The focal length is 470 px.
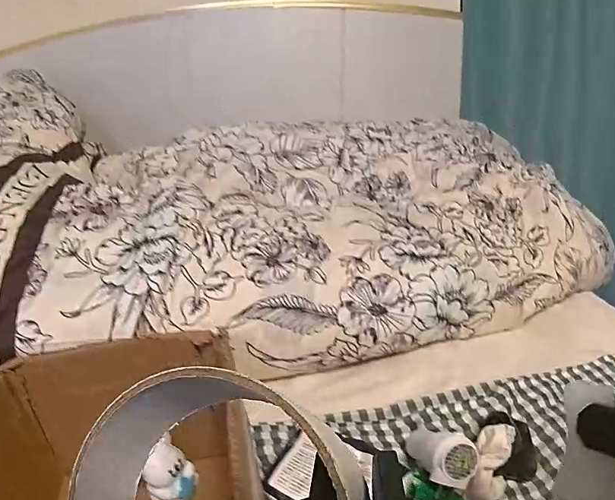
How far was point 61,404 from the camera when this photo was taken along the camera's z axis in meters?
0.383

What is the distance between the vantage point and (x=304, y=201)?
2.392ft

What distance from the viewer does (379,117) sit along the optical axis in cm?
125.4

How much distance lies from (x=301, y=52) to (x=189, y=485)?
1092 mm

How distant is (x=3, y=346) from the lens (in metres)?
0.468

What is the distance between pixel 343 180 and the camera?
78.9cm

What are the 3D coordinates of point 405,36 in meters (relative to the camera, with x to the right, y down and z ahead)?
(0.250, -0.600, 1.183)

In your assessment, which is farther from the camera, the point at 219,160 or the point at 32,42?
the point at 32,42

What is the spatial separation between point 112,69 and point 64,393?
1.021m

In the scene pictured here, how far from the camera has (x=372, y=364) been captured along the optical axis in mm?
590

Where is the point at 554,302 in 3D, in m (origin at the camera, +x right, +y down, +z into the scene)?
(0.395, 0.071, 0.676)

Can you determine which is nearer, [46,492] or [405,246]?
[46,492]

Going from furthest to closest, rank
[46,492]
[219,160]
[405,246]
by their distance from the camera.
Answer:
[219,160]
[405,246]
[46,492]

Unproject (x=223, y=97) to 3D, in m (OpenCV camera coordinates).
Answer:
(-0.224, -0.411, 1.193)

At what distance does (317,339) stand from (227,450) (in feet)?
0.585

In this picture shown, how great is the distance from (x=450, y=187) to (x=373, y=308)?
0.285m

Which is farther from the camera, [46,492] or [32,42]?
[32,42]

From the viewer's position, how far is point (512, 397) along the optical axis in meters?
0.476

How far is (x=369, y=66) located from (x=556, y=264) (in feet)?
2.548

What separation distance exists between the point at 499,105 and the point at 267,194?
3.095 ft

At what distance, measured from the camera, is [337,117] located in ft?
4.083

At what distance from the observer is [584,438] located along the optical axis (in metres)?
0.155

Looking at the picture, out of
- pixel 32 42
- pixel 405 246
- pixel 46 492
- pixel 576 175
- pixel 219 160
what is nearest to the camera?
pixel 46 492
